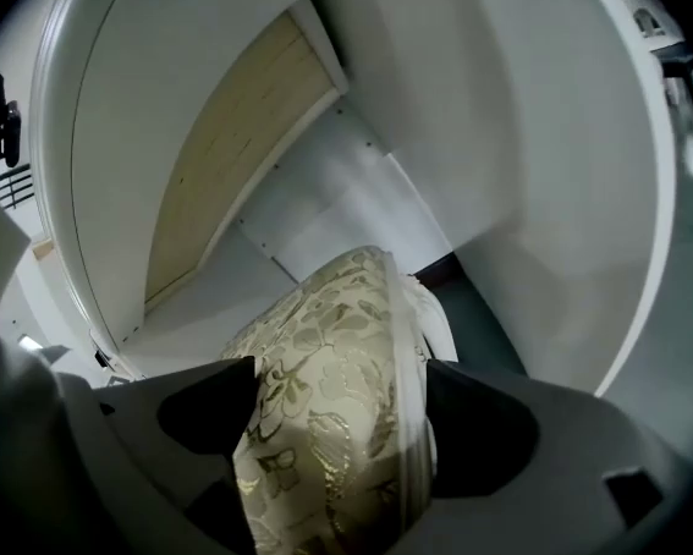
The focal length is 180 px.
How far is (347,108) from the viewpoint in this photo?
40.8 cm

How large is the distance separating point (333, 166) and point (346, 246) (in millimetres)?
275

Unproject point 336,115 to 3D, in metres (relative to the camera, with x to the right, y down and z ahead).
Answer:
(-0.024, -0.464, 0.423)

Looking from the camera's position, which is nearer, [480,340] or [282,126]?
[282,126]

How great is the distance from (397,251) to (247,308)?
0.548 m

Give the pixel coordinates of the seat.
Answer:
(323, 346)

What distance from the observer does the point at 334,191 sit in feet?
1.826

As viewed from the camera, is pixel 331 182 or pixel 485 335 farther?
pixel 331 182

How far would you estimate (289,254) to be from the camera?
0.713 metres

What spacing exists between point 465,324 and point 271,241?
731 mm

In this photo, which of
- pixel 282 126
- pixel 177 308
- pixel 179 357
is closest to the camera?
pixel 282 126

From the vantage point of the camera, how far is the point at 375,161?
1.613 feet

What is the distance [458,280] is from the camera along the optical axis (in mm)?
609

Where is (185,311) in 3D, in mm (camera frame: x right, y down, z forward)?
(-416, 90, 378)

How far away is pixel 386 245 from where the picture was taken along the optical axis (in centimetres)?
63.7

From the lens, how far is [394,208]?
56.4 cm

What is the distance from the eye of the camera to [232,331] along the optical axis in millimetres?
467

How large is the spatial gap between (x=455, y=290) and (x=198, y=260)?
807 mm
